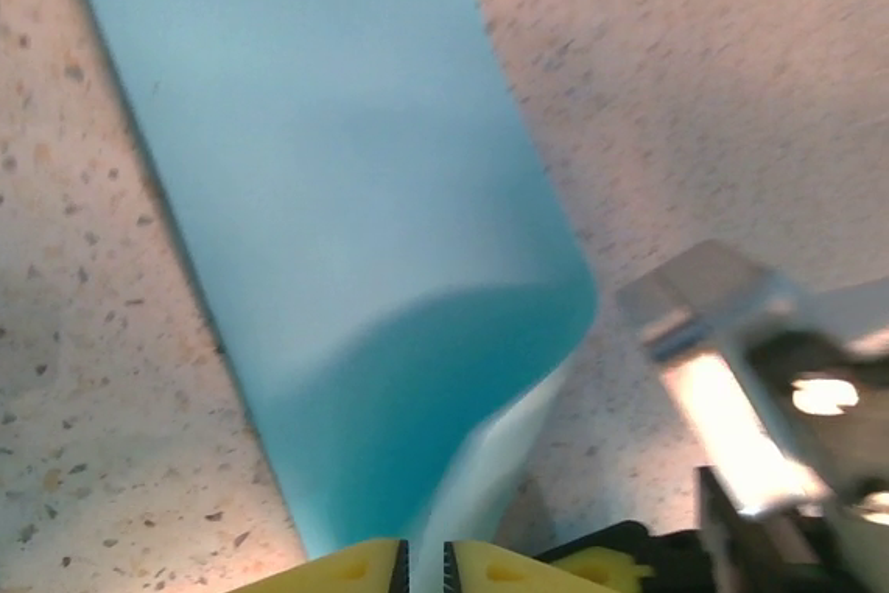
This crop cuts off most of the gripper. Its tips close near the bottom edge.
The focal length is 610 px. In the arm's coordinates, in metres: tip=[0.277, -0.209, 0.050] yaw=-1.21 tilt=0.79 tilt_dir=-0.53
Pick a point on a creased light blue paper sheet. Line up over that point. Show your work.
Creased light blue paper sheet: pixel (390, 268)
Spot straight below the gripper: (296, 505)
Gap right in the image ≈ 0.024 m
Gap up in the image ≈ 0.053 m
Image right, in the arm's axes = (cos(yaw), sin(yaw)) = (cos(-1.21), sin(-1.21)) = (0.353, -0.936)
Image up, in the arm's axes = (-sin(yaw), cos(yaw)) = (0.936, 0.353)
Move = gap right × image right + gap up × image up = 0.024 × (0.353, -0.936) + 0.053 × (0.936, 0.353) = (0.058, -0.004) m
Goal = tip + move = (0.277, -0.209) + (0.058, -0.004) = (0.335, -0.213) m
Distance to move = √(0.058² + (-0.004)²) = 0.058 m
Already lined up (within 0.02 m)? 0.058 ≥ 0.02, so no
